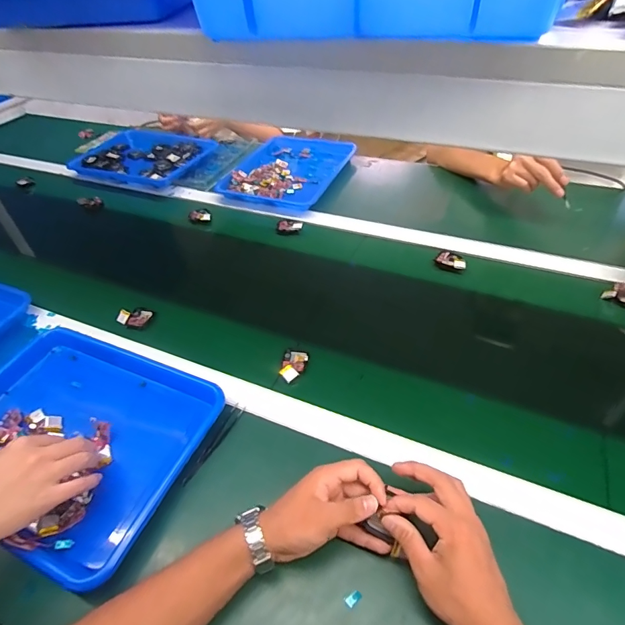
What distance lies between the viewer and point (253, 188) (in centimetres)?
90.7

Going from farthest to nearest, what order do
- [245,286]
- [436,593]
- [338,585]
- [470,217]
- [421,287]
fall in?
[245,286] → [470,217] → [421,287] → [338,585] → [436,593]

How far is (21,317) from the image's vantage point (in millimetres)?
672

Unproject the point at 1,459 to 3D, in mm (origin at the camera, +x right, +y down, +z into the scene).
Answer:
(-304, 144, 404)

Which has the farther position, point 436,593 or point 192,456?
point 192,456

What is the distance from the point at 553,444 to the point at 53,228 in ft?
4.488

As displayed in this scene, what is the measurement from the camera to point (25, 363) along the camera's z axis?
592 millimetres

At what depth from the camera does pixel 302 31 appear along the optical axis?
23.4 centimetres

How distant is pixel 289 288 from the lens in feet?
2.742

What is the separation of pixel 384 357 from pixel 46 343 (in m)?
0.590

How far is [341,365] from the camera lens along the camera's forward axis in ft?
1.947

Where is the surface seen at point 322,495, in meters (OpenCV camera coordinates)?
(0.010, 0.177, 0.400)

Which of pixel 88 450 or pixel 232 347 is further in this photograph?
pixel 232 347

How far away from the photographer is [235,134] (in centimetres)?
124.2

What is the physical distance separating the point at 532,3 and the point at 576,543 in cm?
46.2

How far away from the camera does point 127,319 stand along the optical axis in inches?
26.27

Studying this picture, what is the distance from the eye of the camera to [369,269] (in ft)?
2.585

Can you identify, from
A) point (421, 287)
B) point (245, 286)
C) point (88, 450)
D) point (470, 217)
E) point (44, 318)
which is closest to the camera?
point (88, 450)

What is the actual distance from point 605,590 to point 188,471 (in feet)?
1.438

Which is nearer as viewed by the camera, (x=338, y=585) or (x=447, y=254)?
(x=338, y=585)

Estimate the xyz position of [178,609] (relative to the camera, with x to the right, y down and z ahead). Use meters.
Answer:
(-0.116, 0.256, 0.355)

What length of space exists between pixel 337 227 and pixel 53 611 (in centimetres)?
67.5

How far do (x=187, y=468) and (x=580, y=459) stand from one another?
0.447 meters
